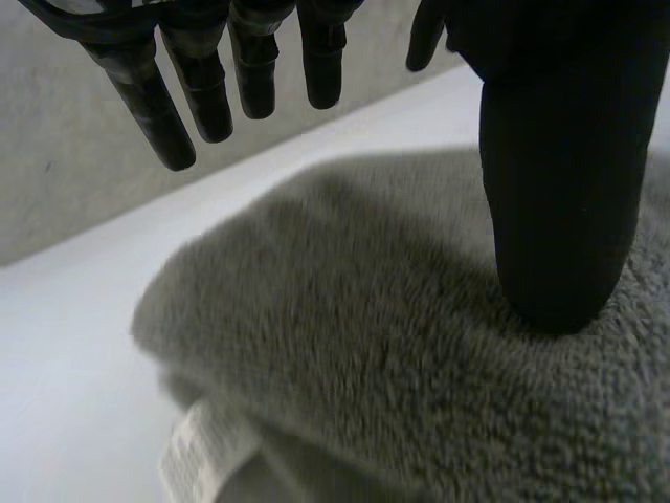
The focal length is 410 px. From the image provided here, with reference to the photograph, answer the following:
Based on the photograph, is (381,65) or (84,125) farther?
(381,65)

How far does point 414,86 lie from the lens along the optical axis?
78.7cm

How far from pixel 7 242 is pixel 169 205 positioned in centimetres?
22.4

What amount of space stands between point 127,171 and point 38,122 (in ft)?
0.396

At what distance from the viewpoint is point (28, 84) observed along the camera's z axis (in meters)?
0.528

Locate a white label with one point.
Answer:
(204, 452)

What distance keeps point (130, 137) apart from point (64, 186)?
114 mm

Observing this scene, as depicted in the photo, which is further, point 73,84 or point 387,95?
point 387,95

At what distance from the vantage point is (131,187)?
24.36 inches

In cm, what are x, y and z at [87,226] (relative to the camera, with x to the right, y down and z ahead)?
(-36.8, -4.2, 60.4)

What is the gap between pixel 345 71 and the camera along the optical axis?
724 mm

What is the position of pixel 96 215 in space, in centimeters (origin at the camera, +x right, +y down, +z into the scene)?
(-35.6, -5.9, 60.7)

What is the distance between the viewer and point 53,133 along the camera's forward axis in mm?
556

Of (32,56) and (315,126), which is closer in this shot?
(32,56)

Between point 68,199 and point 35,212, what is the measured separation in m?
0.045

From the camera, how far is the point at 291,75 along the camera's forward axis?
0.684 meters

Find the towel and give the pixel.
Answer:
[366,347]

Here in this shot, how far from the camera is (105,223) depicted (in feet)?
1.996

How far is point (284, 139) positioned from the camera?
70.7 cm
